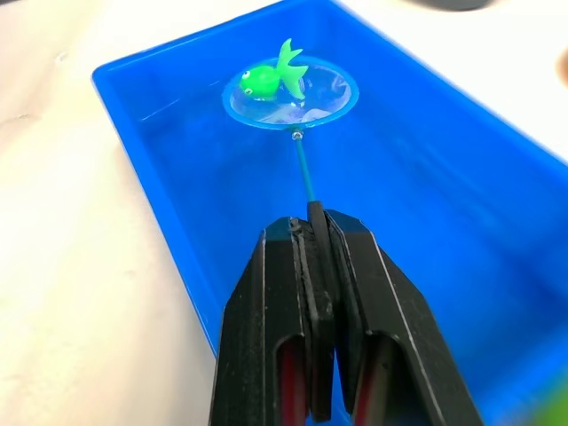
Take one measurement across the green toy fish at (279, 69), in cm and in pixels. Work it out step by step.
Actual size ≈ 3.4 cm
Edges: (250, 69), (306, 69)
Size in pixels = 306 - 250 = 56 px
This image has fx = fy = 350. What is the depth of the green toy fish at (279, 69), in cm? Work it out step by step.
Distance = focal length · actual size / size in pixels = 350 · 3.4 / 56 = 21.2 cm
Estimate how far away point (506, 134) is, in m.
0.180
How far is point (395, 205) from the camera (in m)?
0.219
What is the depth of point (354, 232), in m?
0.074
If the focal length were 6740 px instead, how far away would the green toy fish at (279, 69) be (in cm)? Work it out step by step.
Distance = focal length · actual size / size in pixels = 6740 · 3.4 / 56 = 409.2 cm
